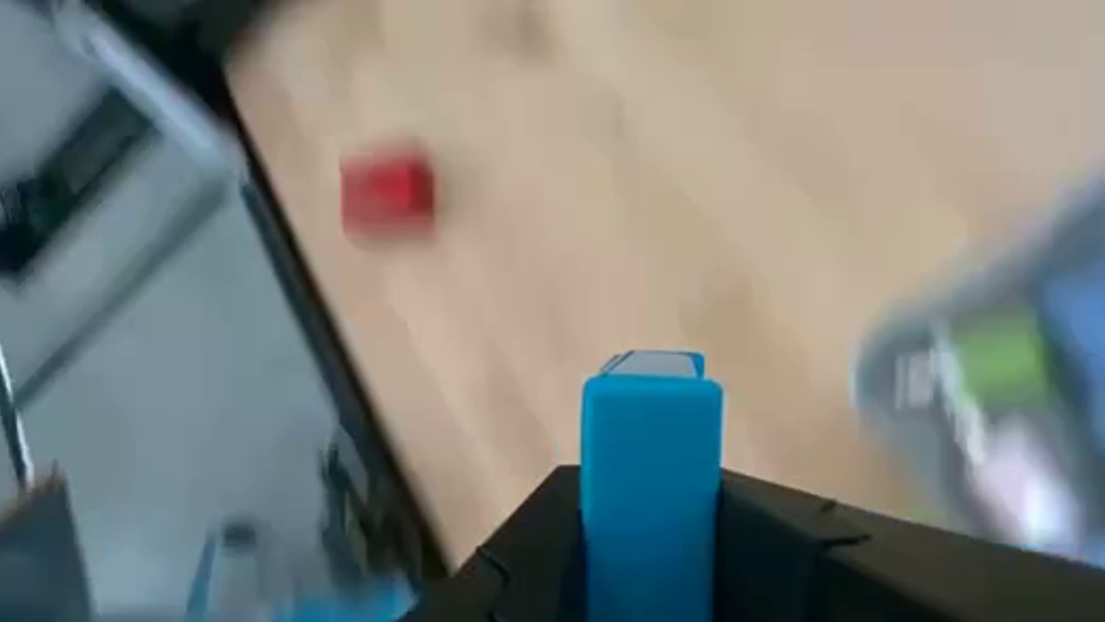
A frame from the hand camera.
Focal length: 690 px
Question: Would an on-camera flash light the blue block at <650, 400> less strongly than the narrow red block at <387, 179>?
Answer: no

Question: Which appears later when sweeping across the photo from left to right, the narrow red block at <387, 179> or the blue block at <650, 400>?
Answer: the blue block

Question: If the gripper drifted off the blue block at <650, 400> and ended up over the narrow red block at <387, 179>, which way did it drift, left or right?
Answer: left

Question: If this scene were split into depth-ordered layers for compositing, would the layer for the narrow red block at <387, 179> sit above the layer for the blue block at <650, 400>?
Answer: no

Question: If a scanner read this picture from top to bottom, which of the narrow red block at <387, 179> or the blue block at <650, 400> would get scanned last?
Answer: the blue block

